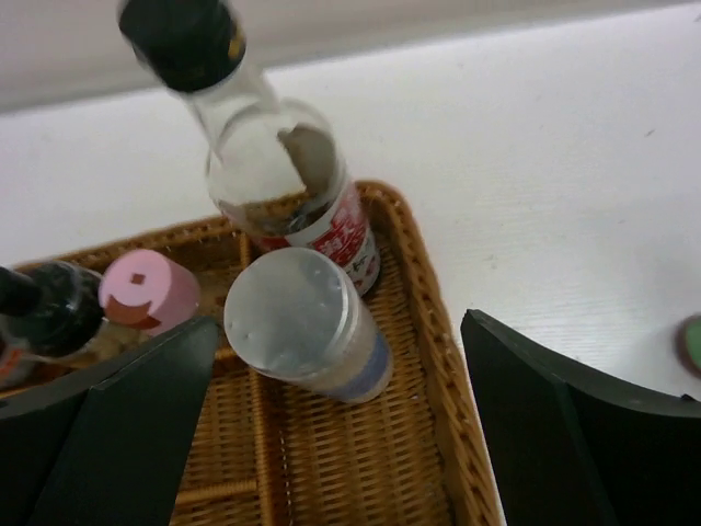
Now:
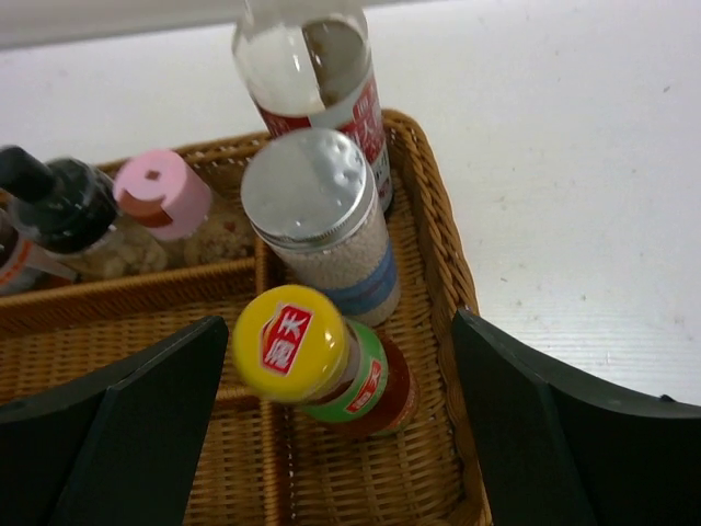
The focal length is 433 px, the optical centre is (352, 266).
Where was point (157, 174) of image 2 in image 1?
[142, 278]
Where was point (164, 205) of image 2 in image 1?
[151, 311]
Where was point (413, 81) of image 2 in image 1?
[396, 134]
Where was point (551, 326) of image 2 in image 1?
hidden
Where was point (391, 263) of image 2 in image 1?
[381, 352]
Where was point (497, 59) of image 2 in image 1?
[479, 107]
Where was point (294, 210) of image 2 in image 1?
[277, 341]
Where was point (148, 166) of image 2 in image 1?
[133, 269]
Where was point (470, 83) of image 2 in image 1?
[453, 134]
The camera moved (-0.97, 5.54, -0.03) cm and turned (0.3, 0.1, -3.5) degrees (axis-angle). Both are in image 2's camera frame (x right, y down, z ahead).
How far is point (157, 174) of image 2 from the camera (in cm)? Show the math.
Match in image 1: (142, 278)
Lens distortion: small
Without the rotation = (142, 278) rotated by (-0.3, -0.1, 3.5) degrees = (141, 267)
Disparity in y = 267 - 174 = 93 px
Pixels from centre = 267 - 266 = 1 px
Depth = (focal length * move down - pixels from centre * move ahead) / disparity = (433 * 5.54 - 1 * (-0.03)) / 93 = (2398.82 - (-0.03)) / 93 = 2398.85 / 93 = 25.8 cm
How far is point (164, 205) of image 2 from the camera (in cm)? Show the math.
Match in image 1: (151, 311)
Lens distortion: small
Without the rotation = (151, 311) rotated by (-0.3, -0.1, 3.5) degrees = (148, 301)
Disparity in y = 301 - 205 = 96 px
Pixels from centre = 301 - 266 = 35 px
Depth = (focal length * move down - pixels from centre * move ahead) / disparity = (433 * 5.54 - 35 * (-0.03)) / 96 = (2398.82 - (-1.05)) / 96 = 2399.87 / 96 = 25.0 cm
